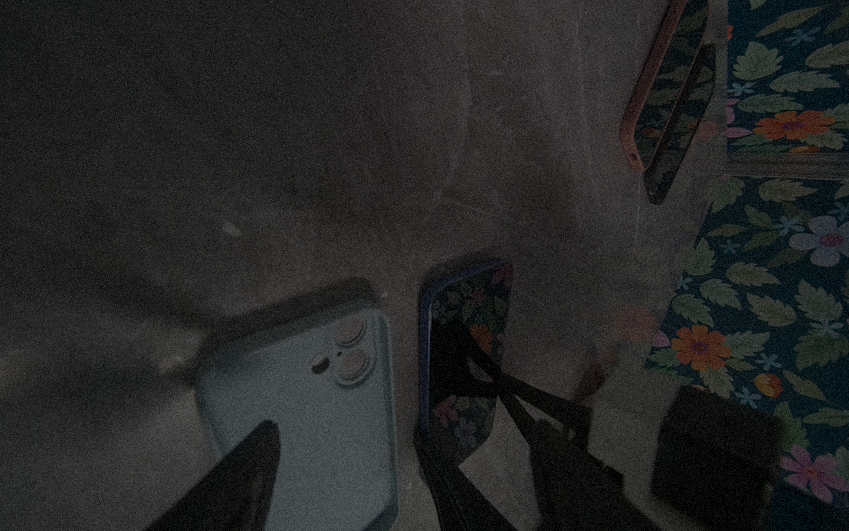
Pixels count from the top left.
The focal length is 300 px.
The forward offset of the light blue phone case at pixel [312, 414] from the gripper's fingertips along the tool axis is 3.3 cm.
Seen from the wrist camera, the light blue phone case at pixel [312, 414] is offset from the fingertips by 4.3 cm to the left.
